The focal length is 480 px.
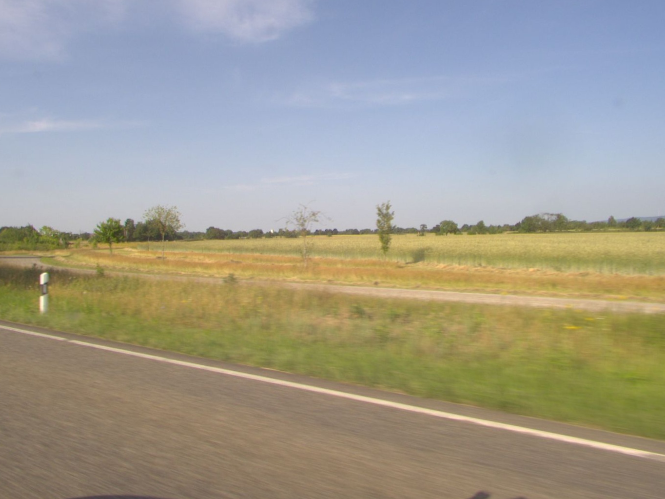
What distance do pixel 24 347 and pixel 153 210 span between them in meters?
31.1

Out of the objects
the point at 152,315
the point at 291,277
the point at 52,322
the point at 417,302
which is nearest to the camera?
the point at 52,322

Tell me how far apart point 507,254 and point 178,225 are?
2440cm

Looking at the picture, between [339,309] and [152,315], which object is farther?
[339,309]

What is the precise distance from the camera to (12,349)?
715 cm

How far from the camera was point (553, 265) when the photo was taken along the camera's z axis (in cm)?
3108

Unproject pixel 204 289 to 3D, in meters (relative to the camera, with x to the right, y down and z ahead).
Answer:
(-3.55, 1.07, 13.10)

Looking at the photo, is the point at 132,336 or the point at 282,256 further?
the point at 282,256

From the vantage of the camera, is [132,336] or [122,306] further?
[122,306]

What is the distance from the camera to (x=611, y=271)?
92.7 feet

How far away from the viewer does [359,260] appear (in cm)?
4243

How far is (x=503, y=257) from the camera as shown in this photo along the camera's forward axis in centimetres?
3404

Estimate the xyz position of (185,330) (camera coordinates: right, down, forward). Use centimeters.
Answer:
(-288, 153, 929)

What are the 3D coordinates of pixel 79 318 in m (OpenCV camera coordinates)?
(-4.98, 1.31, 9.22)

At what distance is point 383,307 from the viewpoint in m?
12.6

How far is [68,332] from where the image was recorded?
857cm

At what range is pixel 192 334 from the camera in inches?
321

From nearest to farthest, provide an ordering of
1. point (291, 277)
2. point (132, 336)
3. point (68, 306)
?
1. point (132, 336)
2. point (68, 306)
3. point (291, 277)

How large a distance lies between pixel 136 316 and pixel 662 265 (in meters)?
26.9

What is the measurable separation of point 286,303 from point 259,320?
10.1 feet

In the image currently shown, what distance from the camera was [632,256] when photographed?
27.7 m

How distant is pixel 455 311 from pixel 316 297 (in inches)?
144

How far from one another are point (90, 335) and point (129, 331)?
75cm
